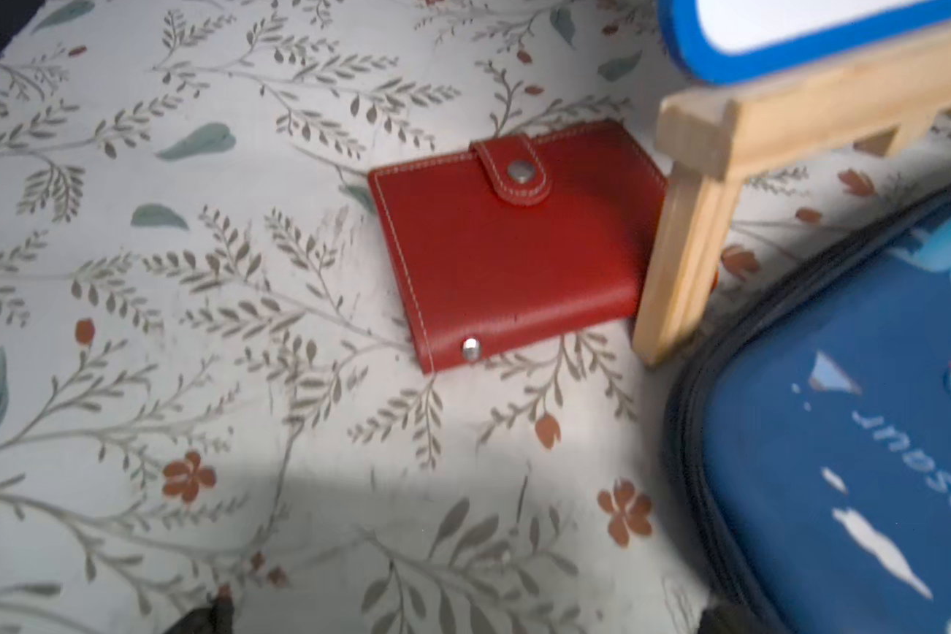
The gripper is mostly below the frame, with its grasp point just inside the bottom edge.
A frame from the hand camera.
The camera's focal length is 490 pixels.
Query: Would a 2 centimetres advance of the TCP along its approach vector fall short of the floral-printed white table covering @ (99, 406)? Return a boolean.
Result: True
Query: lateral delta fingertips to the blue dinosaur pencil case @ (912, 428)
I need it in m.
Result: 0.105 to the right
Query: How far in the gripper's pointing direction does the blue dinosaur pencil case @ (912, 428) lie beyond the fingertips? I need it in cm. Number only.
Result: 3.1
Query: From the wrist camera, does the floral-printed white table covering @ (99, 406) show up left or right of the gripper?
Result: left
